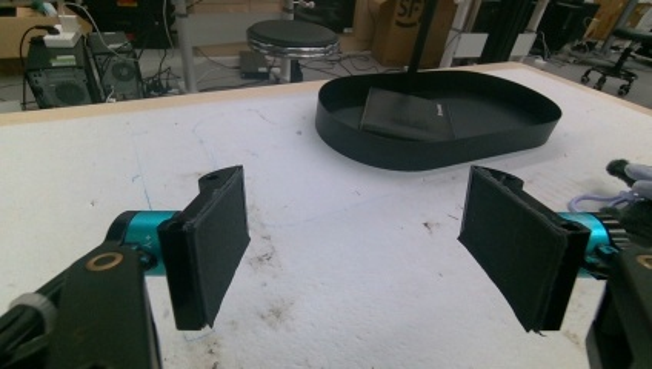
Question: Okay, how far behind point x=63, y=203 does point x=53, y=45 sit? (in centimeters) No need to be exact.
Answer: 99 centimetres

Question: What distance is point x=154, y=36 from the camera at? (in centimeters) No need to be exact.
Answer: 218 centimetres

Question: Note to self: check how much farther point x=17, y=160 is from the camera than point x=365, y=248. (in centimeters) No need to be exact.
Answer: 3 centimetres

